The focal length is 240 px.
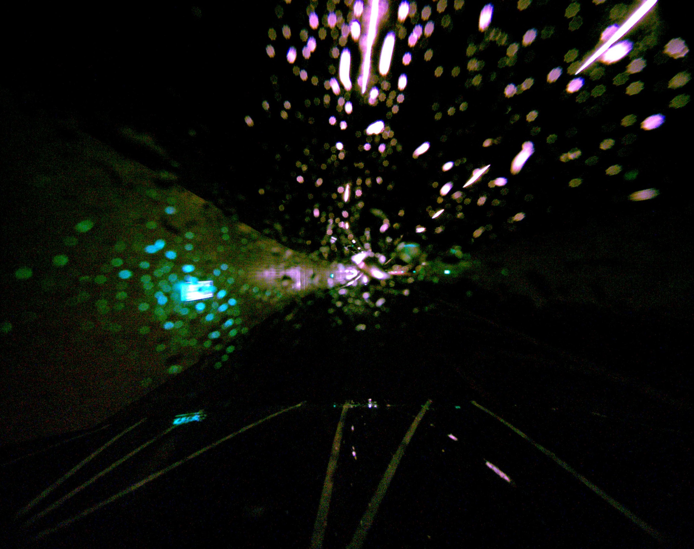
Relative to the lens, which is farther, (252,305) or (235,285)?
(252,305)

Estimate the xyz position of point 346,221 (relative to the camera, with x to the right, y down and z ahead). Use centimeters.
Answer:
(-9, -363, 1584)

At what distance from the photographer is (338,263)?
3344cm

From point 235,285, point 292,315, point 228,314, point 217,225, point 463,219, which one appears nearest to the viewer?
point 217,225

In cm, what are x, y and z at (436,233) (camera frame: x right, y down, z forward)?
(861, -421, 2370)

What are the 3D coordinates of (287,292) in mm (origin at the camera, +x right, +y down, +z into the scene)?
(-3113, 774, 12376)

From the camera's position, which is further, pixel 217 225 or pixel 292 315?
pixel 292 315

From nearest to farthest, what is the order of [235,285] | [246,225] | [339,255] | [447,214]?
1. [235,285]
2. [246,225]
3. [447,214]
4. [339,255]

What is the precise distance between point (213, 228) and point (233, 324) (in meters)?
2.33

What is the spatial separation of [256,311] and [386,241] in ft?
77.0

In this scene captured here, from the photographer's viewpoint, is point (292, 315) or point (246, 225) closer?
point (246, 225)

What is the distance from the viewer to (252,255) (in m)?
7.42

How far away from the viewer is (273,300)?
9838mm

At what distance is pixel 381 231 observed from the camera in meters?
21.4

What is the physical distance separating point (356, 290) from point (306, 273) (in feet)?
16.1

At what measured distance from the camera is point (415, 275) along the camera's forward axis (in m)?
51.9

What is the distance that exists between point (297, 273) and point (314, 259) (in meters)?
5.59

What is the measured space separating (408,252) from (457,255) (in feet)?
78.7

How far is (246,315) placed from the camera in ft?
22.4

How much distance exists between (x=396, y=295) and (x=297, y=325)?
8.77 meters

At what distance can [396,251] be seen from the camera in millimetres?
43127

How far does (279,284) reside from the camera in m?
10.9

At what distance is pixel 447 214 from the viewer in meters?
15.4
